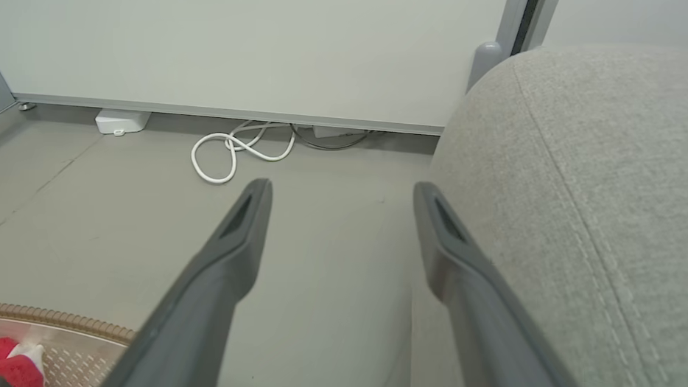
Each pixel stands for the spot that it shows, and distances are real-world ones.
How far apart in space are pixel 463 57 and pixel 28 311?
0.62 m

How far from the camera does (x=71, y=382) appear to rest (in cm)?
34.6

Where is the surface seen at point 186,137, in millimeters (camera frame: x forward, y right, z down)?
(750, -332, -118)

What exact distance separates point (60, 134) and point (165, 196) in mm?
346

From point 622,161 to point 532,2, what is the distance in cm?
46.1

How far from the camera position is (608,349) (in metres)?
0.11

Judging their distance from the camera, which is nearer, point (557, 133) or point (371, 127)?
point (557, 133)

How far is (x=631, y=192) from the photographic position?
144 mm

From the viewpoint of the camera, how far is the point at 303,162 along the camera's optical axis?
697 millimetres

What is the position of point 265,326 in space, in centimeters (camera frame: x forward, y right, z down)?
(46.4, -10.0, 16.8)

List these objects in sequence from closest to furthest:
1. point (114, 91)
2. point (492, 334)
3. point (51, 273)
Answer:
point (492, 334) → point (51, 273) → point (114, 91)

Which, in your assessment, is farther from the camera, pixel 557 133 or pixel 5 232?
pixel 5 232

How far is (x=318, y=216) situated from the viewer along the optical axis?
0.60 m

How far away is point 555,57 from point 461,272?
0.25 m

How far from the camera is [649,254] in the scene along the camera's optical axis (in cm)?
12.4

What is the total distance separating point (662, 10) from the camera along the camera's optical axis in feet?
1.56

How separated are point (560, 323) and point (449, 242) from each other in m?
0.08

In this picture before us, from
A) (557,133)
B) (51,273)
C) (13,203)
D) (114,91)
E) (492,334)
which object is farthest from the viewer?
(114,91)

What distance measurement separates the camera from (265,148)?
2.377ft

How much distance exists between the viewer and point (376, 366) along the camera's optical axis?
430 millimetres

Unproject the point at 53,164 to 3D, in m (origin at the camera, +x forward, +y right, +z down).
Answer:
(0.681, -0.564, -0.057)

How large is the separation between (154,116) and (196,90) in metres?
0.21

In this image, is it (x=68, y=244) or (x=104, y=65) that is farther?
(x=104, y=65)
